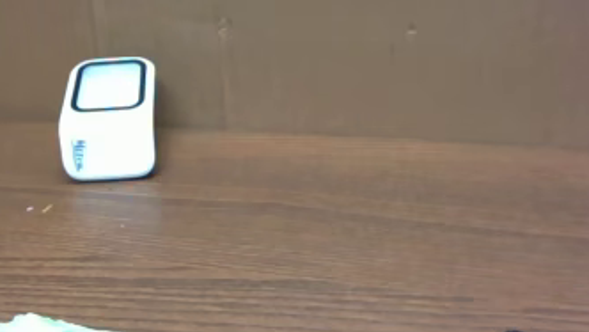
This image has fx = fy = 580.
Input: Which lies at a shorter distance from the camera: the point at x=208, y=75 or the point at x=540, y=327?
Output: The point at x=540, y=327.
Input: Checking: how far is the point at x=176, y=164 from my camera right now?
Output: ~0.574 meters.
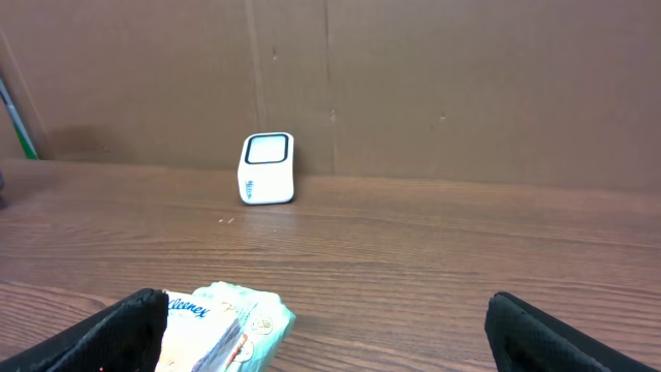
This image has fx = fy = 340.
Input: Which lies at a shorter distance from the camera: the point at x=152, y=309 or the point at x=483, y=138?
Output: The point at x=152, y=309.
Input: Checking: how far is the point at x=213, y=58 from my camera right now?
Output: ~0.632 meters.
